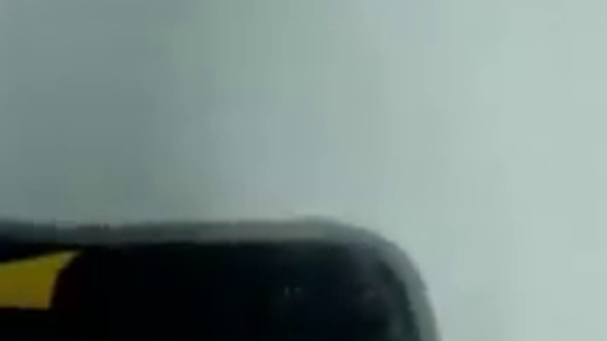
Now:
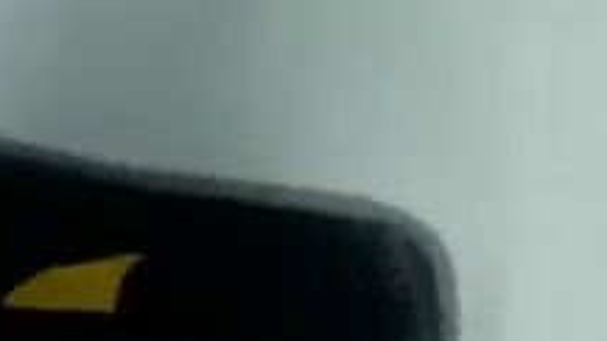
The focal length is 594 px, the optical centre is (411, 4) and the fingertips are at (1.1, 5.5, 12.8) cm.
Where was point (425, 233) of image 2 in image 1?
[388, 248]
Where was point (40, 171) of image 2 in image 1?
out of view
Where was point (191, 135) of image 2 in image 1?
[140, 185]
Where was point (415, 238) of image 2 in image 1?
[379, 254]
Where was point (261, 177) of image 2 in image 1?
[215, 216]
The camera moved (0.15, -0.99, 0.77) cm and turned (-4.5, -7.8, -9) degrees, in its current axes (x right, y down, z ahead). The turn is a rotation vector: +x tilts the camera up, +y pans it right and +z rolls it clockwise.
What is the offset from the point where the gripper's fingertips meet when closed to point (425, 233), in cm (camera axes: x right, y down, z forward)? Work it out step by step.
In image 1: (388, 248)
Lens distortion: noticeable, but triangulation still works here
With the camera's turn undone = (388, 248) rotated by (4.5, 7.8, 9) degrees = (435, 195)
Disparity in y = 195 − 233 = -38 px
Pixels from centre = 195 − 4 = 191 px
Depth = (focal length × move down − pixels from centre × move ahead) / disparity = (594 × (-0.99) − 191 × 0.77) / (-38) = (-588.06 − 147.07) / (-38) = -735.13 / (-38) = 19.3 cm
Right of the camera ≈ 0.5 cm
Down from the camera ≈ 7.9 cm
From the fingertips = (right, down, depth) − fingertips = (0.5, 7.9, 19.3) − (1.1, 5.5, 12.8) = (-0.6, 2.4, 6.5) cm
Between the fingers? no
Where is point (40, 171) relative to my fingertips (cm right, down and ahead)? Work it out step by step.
In image 1: out of view, so can't triangulate
Estimated depth ≈ 16.5 cm
Right of the camera ≈ -12.4 cm
Down from the camera ≈ 5.6 cm
From the fingertips = (right, down, depth) − fingertips = (-12.4, 5.6, 16.5) − (1.1, 5.5, 12.8) = (-13.5, 0.1, 3.7) cm
Between the fingers? no
